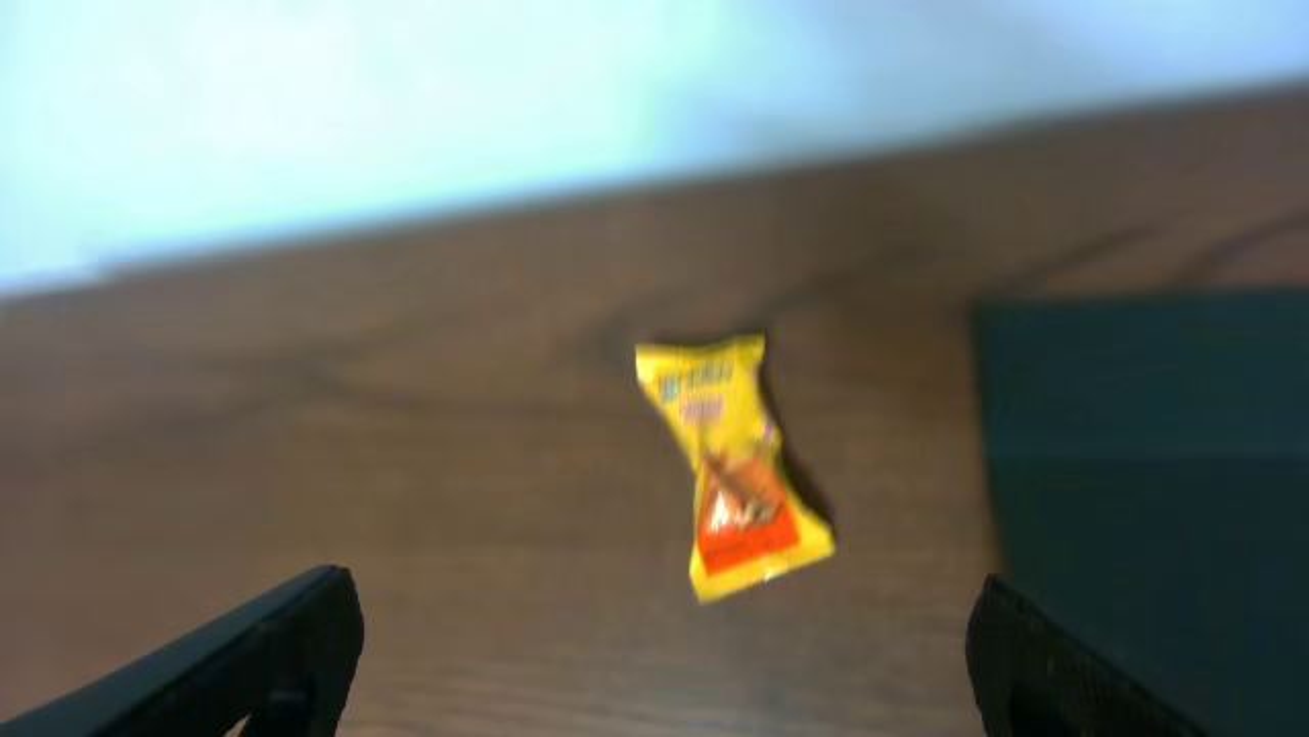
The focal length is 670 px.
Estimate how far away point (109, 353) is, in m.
0.474
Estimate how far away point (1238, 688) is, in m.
0.227
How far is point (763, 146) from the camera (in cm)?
38.3
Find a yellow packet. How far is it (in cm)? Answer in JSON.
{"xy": [761, 535], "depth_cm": 29.6}
